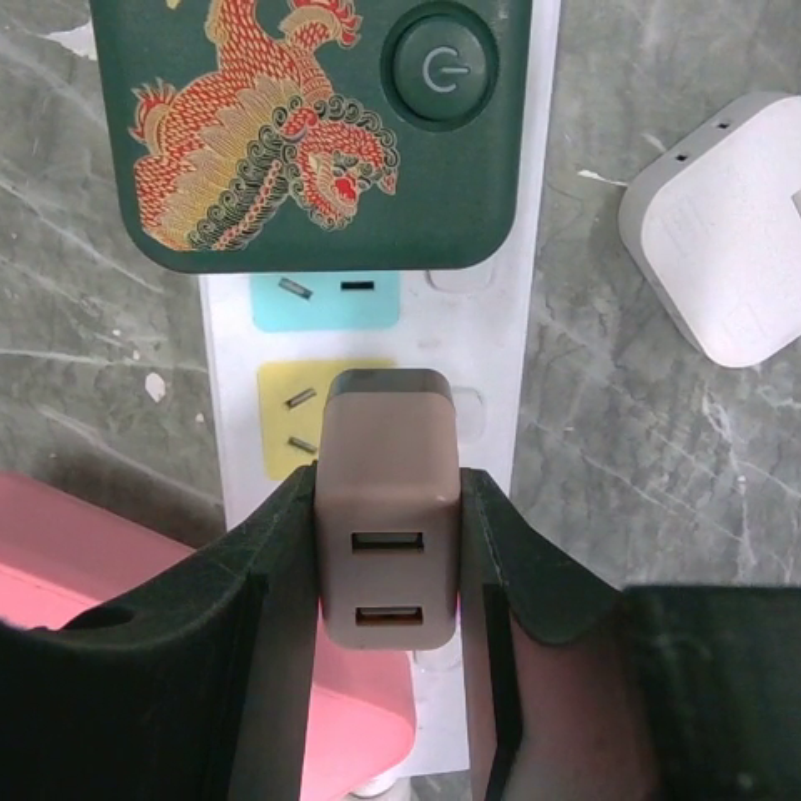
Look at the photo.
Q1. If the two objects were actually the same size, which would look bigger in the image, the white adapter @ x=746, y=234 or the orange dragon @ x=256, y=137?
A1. the orange dragon

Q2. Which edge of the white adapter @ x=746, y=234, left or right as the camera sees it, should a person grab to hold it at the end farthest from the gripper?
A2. right

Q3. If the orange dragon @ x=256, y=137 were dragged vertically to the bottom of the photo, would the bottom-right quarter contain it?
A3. no

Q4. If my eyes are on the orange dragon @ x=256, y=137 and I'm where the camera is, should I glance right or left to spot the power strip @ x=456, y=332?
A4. right

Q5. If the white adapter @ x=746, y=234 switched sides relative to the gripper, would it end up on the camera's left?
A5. yes

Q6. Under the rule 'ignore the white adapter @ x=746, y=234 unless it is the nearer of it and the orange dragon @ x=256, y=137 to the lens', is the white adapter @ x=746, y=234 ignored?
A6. yes

